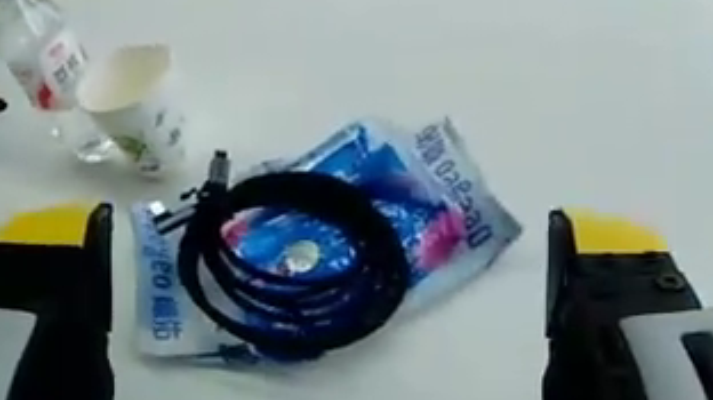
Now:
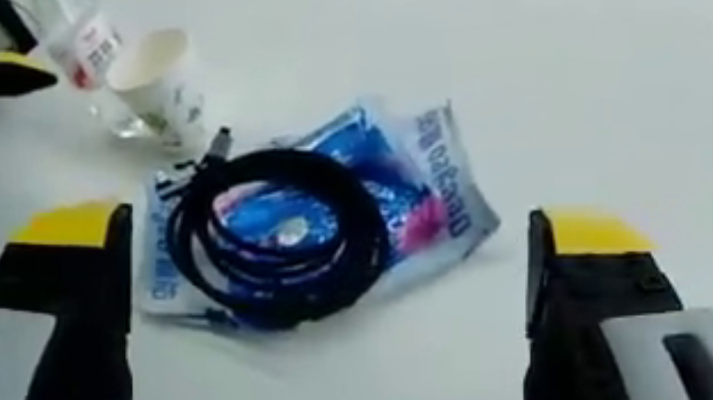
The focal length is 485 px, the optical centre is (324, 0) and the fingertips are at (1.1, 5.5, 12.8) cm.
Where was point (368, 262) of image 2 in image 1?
[389, 284]
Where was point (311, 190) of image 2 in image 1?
[317, 214]
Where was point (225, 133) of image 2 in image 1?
[221, 157]
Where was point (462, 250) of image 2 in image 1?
[484, 260]
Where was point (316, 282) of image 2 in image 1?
[338, 310]
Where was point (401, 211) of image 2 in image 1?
[415, 228]
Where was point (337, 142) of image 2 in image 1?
[338, 162]
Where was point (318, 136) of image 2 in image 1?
[315, 156]
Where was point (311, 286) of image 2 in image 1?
[334, 315]
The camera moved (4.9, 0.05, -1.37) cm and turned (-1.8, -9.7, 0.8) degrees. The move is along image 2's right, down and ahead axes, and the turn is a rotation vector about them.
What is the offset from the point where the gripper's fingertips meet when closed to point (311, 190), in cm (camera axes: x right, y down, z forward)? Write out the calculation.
Same point in image 1: (317, 214)
Lens distortion: large, but it mostly cancels out here
With the camera's turn undone = (317, 214) rotated by (1.8, 9.7, -0.8) degrees = (402, 198)
Parallax in x = 402 - 311 = 91 px
Pixels from centre = 402 - 324 = 78 px
Depth = (focal length * move right - pixels from centre * move ahead) / parallax = (485 * 4.9 - 78 * (-1.37)) / 91 = (2376.5 - (-106.86)) / 91 = 2483.36 / 91 = 27.3 cm
Right of the camera: about -0.8 cm
Down from the camera: about 11.4 cm
Offset = (right, down, depth) - fingertips = (-0.8, 11.4, 27.3) - (1.1, 5.5, 12.8) = (-1.9, 5.9, 14.5) cm
Between the fingers? no
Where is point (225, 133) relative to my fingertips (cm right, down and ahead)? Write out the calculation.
Same point in image 1: (221, 157)
Lens distortion: small
With the camera's turn undone = (221, 157) rotated by (1.8, 9.7, -0.8) degrees = (307, 138)
Parallax in x = 307 - 225 = 82 px
Pixels from centre = 307 - 324 = -17 px
Depth = (focal length * move right - pixels from centre * move ahead) / parallax = (485 * 4.9 - (-17) * (-1.37)) / 82 = (2376.5 - 23.29) / 82 = 2353.21 / 82 = 28.7 cm
Right of the camera: about -6.2 cm
Down from the camera: about 8.3 cm
Offset = (right, down, depth) - fingertips = (-6.2, 8.3, 28.7) - (1.1, 5.5, 12.8) = (-7.3, 2.8, 15.9) cm
Between the fingers? no
